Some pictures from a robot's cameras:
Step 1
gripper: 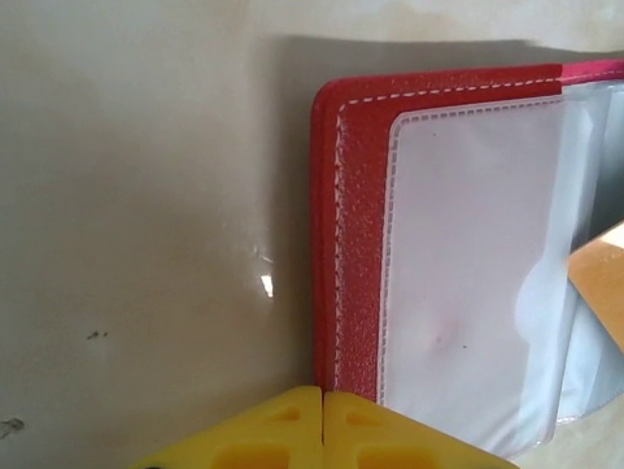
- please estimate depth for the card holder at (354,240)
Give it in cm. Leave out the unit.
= 8.7
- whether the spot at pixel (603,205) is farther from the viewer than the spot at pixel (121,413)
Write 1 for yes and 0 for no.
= 1
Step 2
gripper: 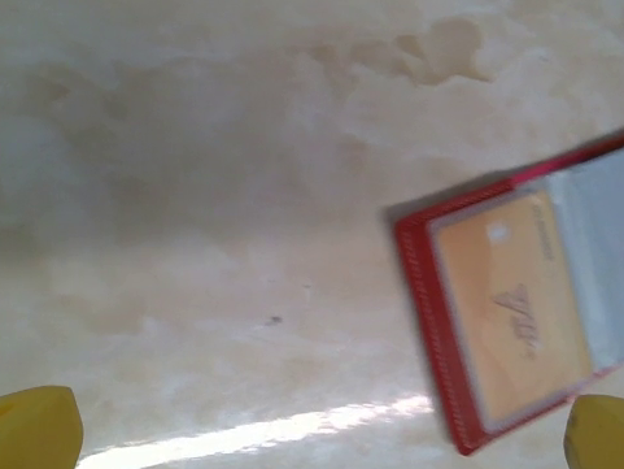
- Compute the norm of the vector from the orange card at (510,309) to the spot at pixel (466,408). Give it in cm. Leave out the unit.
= 4.5
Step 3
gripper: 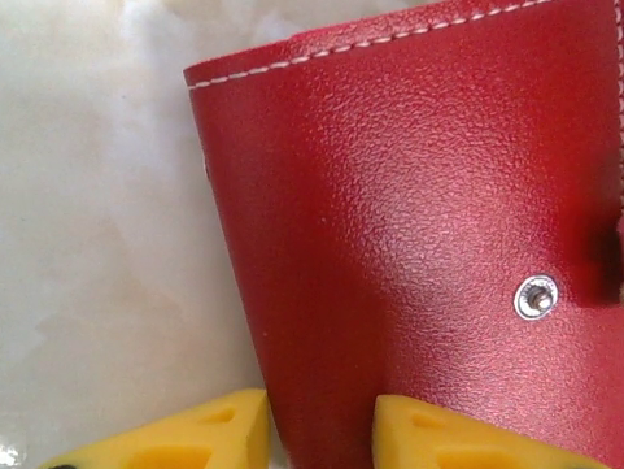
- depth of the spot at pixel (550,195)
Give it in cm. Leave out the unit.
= 8.5
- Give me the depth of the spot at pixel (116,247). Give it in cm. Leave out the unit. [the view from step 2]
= 17.5
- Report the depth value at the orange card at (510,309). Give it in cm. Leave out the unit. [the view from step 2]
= 21.1
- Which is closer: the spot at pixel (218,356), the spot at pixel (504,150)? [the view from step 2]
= spot at pixel (218,356)
